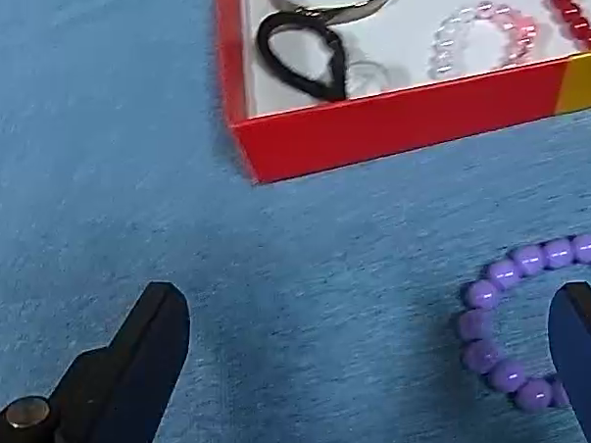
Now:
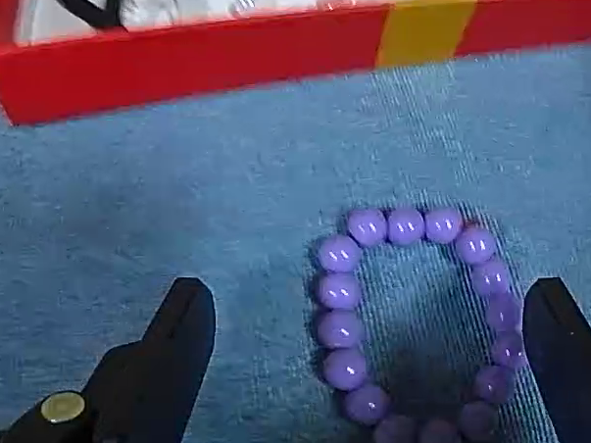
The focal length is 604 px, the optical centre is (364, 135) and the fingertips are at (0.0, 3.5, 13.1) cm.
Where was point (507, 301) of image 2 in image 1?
out of view
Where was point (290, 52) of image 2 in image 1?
[486, 106]
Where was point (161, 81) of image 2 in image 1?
[382, 139]
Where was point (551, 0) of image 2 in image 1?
out of view
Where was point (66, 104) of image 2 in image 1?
[305, 162]
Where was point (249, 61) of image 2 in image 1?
[453, 116]
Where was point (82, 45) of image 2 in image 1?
[319, 113]
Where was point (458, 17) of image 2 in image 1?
out of view
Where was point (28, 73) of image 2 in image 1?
[274, 138]
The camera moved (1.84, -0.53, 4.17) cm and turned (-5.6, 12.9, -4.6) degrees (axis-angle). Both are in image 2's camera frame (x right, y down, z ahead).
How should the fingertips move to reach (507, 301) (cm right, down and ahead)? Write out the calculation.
In image 1: out of view, so can't triangulate
Depth ≈ 14.1 cm
Right of the camera ≈ 3.5 cm
Down from the camera ≈ 4.1 cm
From the fingertips = (right, down, depth) - fingertips = (3.5, 4.1, 14.1) - (0.0, 3.5, 13.1) = (3.5, 0.6, 1.0) cm
If I closed now, would that point be between the fingertips? maybe
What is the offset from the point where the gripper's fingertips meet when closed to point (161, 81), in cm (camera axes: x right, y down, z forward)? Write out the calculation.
In image 1: (382, 139)
Lens distortion: too large to triangulate
Depth ≈ 16.0 cm
Right of the camera ≈ -5.6 cm
Down from the camera ≈ -1.5 cm
From the fingertips = (right, down, depth) - fingertips = (-5.6, -1.5, 16.0) - (0.0, 3.5, 13.1) = (-5.6, -5.0, 2.9) cm
If I closed now, would that point be between the fingertips? no
